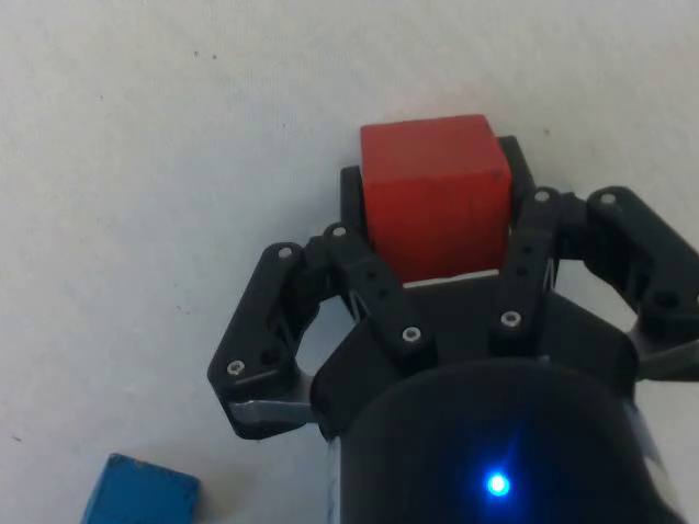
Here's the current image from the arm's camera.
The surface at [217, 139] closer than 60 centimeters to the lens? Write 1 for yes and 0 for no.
1
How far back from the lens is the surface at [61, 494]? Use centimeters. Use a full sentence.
The surface at [61, 494] has a depth from the camera of 37.5 centimeters.
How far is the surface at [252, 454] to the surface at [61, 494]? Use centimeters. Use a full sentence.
The straight-line distance between the surface at [252, 454] and the surface at [61, 494] is 11.2 centimeters.
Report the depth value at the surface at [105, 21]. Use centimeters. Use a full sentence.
The estimated depth of the surface at [105, 21] from the camera is 24.1 centimeters.
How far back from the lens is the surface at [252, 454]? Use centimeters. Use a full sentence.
The distance between the lens and the surface at [252, 454] is 36.2 centimeters.
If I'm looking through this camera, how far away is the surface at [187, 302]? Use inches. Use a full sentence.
The camera is separated from the surface at [187, 302] by 12.1 inches.
